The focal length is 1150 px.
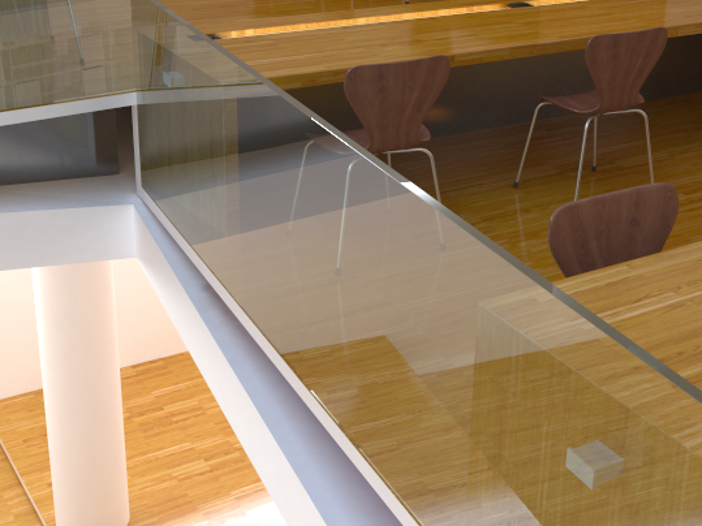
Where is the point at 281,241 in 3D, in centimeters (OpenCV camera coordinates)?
(-18, -6, 315)

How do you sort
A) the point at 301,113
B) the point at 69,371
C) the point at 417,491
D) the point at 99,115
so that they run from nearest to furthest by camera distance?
the point at 417,491, the point at 301,113, the point at 99,115, the point at 69,371

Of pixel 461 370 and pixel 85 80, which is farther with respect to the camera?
pixel 85 80

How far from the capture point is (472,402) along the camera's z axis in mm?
2297

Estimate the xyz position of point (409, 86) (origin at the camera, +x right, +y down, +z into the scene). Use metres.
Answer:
(0.19, -0.56, 3.65)

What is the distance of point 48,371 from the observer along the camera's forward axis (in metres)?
6.78

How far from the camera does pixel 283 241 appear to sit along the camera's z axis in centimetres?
314

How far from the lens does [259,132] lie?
3169 mm

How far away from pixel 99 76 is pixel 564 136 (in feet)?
6.73

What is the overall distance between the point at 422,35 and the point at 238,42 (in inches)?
26.8

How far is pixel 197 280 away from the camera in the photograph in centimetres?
404

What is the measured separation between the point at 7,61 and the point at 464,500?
2.45 meters

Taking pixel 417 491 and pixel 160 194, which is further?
pixel 160 194

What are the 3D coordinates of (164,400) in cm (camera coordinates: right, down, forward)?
(-134, 99, 867)

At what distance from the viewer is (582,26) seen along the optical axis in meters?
4.46

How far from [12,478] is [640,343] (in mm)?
6535

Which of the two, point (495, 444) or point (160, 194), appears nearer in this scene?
point (495, 444)

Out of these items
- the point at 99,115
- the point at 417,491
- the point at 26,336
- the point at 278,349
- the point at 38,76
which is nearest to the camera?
the point at 417,491

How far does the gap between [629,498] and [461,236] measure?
61 centimetres

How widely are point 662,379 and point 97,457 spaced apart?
18.7 feet

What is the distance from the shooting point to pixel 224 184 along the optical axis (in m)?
3.53

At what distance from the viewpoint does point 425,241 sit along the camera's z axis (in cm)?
236

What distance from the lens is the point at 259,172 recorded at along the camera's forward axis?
322cm
